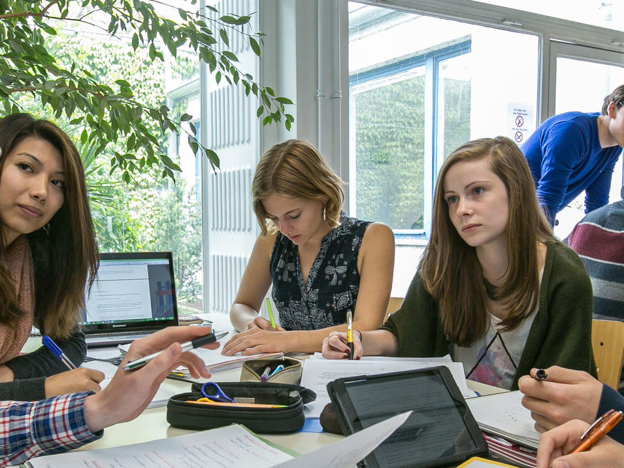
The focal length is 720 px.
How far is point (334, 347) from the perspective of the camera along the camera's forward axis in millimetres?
1860

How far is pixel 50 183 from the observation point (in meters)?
1.87

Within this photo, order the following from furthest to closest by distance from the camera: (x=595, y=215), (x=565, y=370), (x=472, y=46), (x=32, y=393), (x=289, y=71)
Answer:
(x=472, y=46)
(x=289, y=71)
(x=595, y=215)
(x=32, y=393)
(x=565, y=370)

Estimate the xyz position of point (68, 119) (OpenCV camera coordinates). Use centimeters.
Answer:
(-68, -32, 204)

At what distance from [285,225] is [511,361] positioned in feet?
3.43

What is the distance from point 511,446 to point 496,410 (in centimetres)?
18

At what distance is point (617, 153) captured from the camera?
383cm

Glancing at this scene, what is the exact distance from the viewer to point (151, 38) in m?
2.10

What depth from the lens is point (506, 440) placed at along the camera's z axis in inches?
45.8

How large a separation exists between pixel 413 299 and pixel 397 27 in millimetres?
2618

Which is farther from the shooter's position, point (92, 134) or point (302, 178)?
point (302, 178)

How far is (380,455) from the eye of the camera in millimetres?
1012

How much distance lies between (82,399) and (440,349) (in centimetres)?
118

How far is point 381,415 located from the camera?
112 cm

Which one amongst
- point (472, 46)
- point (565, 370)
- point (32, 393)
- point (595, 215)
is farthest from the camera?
point (472, 46)

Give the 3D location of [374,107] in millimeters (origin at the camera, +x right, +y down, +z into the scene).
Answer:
(354, -714, 4224)

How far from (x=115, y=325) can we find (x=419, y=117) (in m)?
2.59

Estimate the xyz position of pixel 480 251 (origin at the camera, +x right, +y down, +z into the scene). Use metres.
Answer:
(0.48, 0.05, 2.09)

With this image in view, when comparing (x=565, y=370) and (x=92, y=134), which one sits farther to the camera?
(x=92, y=134)

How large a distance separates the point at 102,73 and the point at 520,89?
294 cm

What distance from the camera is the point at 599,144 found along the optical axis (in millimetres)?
3615

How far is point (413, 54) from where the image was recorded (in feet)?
14.5

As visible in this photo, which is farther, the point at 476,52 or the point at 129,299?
the point at 476,52
